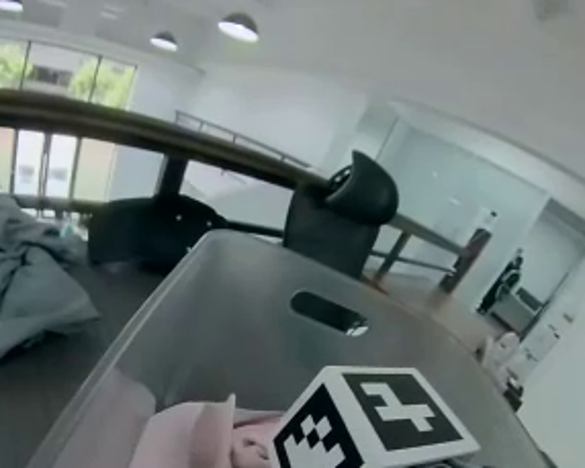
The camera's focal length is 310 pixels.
[request] What depth would a depth sensor at the camera report for point column 514, row 295 in cm?
[reply] The depth is 429.1 cm.
[request] What's the distance to point column 39, row 438 from the camera position in cm?
[reply] Its depth is about 16.3 cm.
[request] camera to point column 160, row 258 distance pls
(Unit: cm)
[reply] Around 54.4 cm.
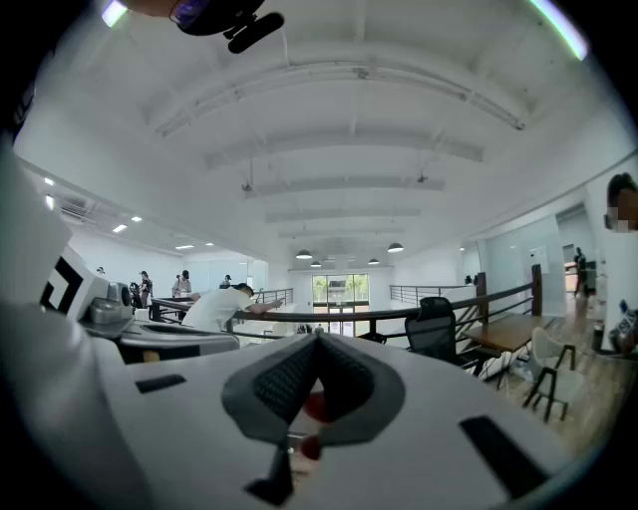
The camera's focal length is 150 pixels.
[request] What depth would a depth sensor at the camera report for point column 231, row 199 in cm?
[reply] The depth is 302.7 cm.
[request] What's the distance to point column 397, row 179 from the camera position in cm?
[reply] Its depth is about 287.2 cm.
[request] camera to point column 303, row 170 distance pls
(Unit: cm)
[reply] Around 267.0 cm.
